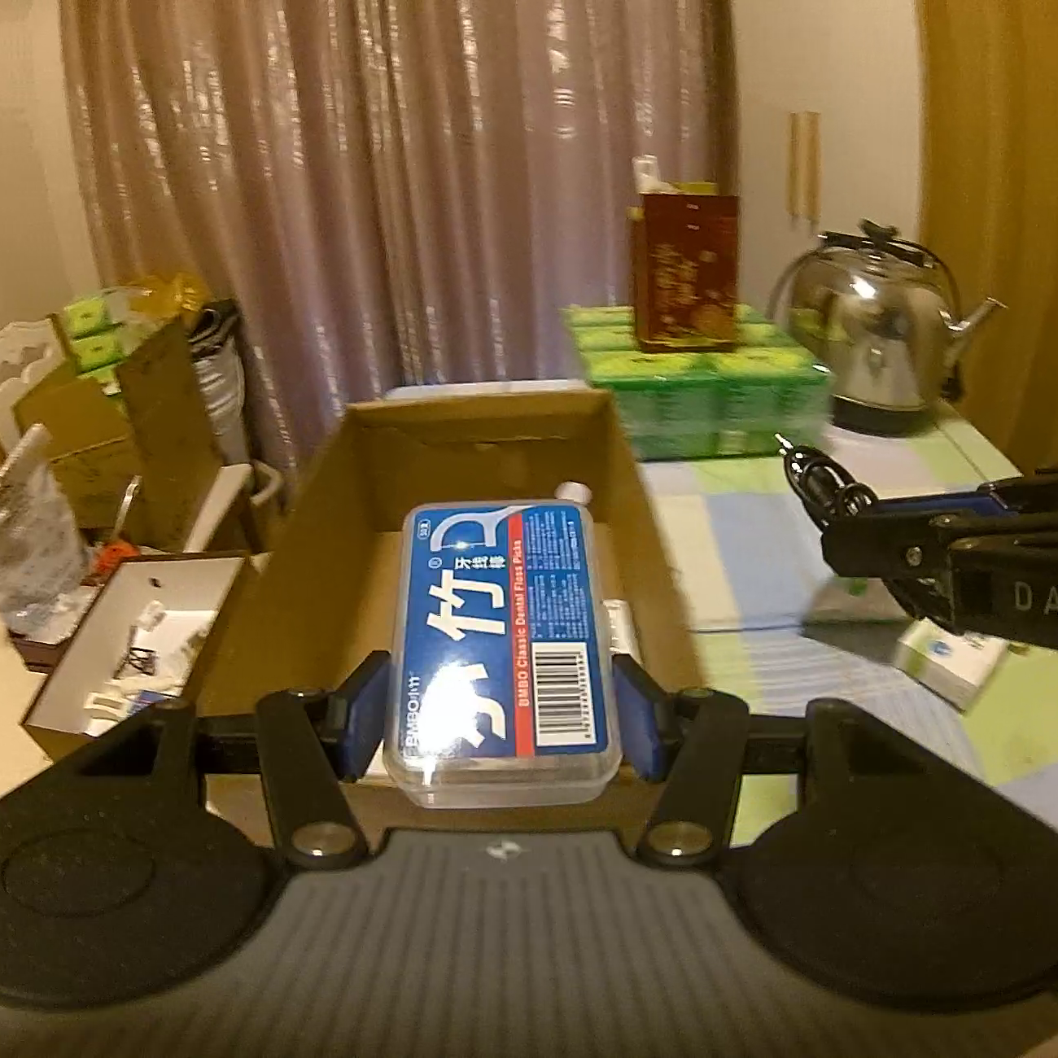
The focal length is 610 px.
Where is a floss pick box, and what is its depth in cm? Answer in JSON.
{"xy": [508, 636], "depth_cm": 14.9}
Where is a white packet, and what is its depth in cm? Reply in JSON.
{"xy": [947, 660], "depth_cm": 35.1}
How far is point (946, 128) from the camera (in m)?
0.555
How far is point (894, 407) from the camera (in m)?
0.633
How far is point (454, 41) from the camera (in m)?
1.121
